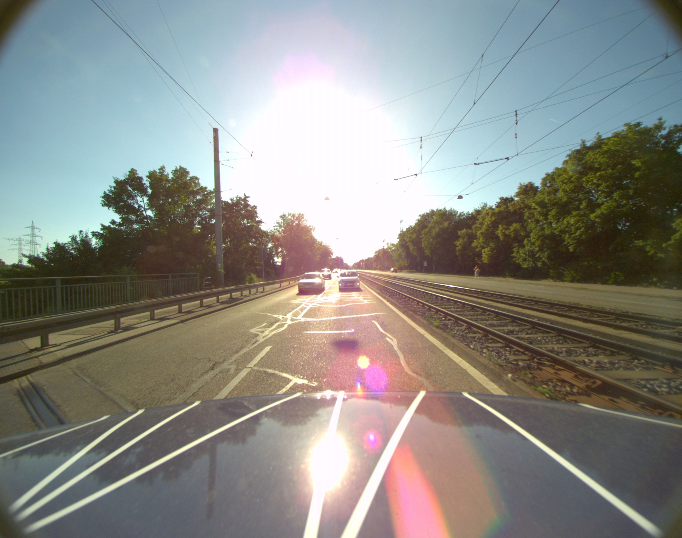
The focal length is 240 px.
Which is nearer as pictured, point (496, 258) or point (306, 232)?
point (496, 258)

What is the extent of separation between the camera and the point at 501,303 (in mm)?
11571

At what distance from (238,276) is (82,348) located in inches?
672

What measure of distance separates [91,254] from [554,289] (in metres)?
31.7

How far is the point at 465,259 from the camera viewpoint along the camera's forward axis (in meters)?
43.1

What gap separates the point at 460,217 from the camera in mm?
57485

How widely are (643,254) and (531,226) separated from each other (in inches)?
515

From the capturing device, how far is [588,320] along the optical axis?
24.4 feet

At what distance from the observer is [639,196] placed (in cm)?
1627

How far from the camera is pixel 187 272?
655 inches

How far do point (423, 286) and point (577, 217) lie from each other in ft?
43.9

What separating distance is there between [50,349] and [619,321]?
14.9 metres

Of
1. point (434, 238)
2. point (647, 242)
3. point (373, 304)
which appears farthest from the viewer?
point (434, 238)

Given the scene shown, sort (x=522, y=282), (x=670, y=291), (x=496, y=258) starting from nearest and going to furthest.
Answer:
(x=670, y=291)
(x=522, y=282)
(x=496, y=258)

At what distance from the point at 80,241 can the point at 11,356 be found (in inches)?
565

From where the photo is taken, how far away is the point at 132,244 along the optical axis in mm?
16285

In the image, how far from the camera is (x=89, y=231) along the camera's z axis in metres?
15.3

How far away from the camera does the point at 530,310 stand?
9740 millimetres

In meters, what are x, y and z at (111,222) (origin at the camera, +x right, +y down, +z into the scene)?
(-17.39, -3.72, 18.06)

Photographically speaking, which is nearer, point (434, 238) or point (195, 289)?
point (195, 289)

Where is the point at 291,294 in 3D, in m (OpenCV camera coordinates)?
(-3.70, 1.63, 17.52)

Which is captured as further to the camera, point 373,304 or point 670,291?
point 670,291

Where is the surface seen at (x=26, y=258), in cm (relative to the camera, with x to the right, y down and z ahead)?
(-1679, -71, 1271)
